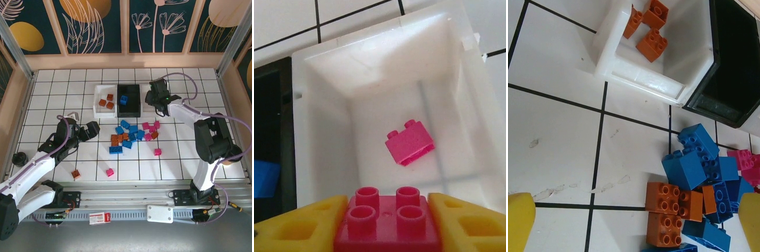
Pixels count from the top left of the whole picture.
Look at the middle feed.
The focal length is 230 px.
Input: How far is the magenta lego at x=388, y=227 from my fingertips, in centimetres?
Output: 1.9
